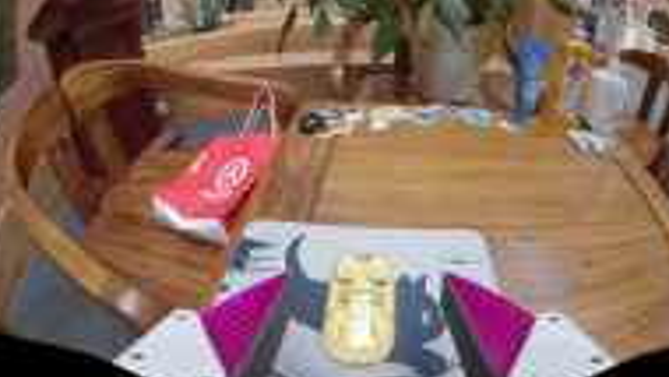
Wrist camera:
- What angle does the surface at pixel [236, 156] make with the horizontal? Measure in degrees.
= 22
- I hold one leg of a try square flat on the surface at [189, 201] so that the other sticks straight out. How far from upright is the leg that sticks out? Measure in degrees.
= 19
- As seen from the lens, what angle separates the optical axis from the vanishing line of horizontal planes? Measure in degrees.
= 40
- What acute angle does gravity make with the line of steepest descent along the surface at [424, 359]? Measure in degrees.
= 89
